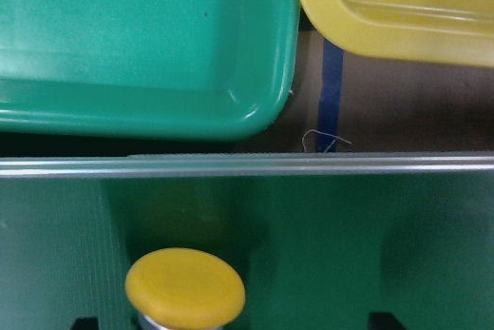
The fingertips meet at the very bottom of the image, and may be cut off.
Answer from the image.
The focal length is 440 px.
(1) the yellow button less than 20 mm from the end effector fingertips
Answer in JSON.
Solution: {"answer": false}
